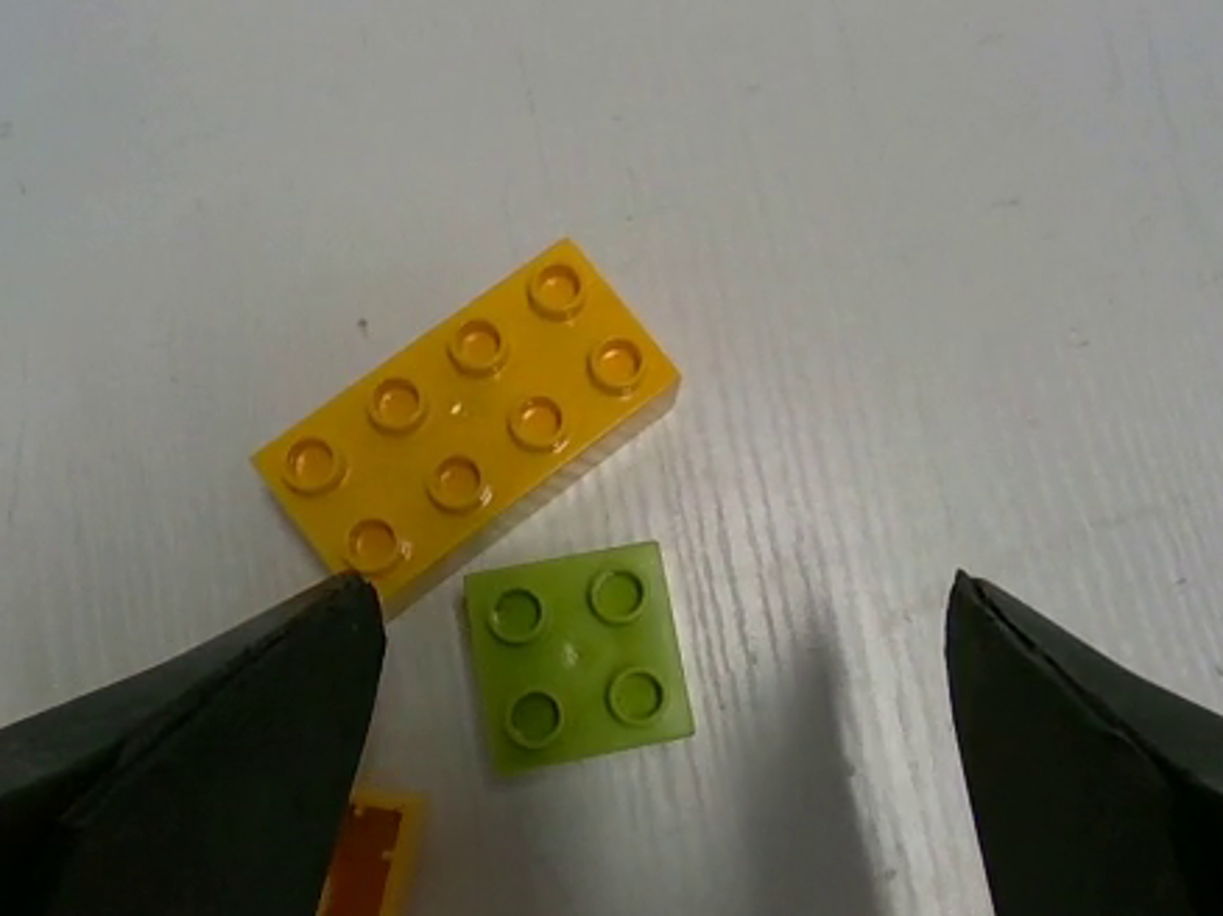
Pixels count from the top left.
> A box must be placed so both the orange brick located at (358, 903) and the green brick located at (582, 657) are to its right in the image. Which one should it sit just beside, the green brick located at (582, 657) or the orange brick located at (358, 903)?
the orange brick
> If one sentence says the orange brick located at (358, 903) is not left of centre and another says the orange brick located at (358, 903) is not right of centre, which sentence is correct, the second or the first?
the second
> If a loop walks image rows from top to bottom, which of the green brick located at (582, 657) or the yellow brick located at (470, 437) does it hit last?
the green brick
